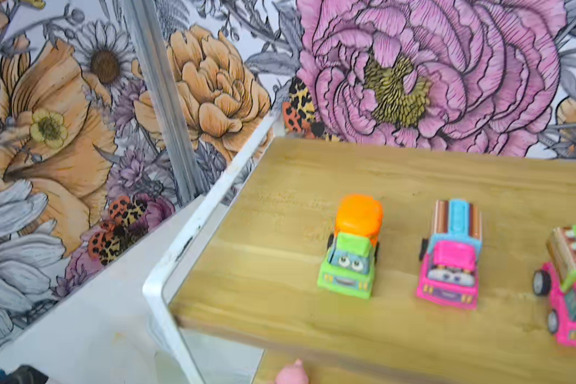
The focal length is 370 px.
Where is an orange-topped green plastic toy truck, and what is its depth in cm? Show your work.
Location: (348, 267)
Edge pixels: (343, 293), (362, 195)
Apparent span = sqrt((362 - 343)**2 + (293 - 195)**2) = 100 px
Real span ~ 5.3 cm
Distance = focal length * real span / apparent span = 370 * 5.3 / 100 = 19.6 cm
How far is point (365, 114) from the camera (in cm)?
54.3
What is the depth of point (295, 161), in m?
0.316
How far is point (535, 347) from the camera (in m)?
0.178
